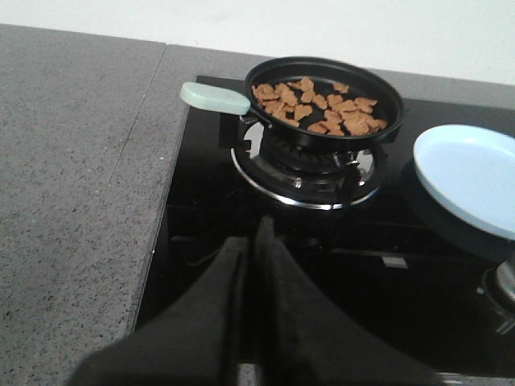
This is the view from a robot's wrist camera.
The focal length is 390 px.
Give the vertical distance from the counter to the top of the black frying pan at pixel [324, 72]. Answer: About 4.8 inches.
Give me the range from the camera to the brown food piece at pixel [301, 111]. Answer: About 16.1 inches.
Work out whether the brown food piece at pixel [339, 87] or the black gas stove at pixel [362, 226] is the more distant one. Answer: The brown food piece.
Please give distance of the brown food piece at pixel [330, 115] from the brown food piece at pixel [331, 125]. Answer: About 0.8 inches.
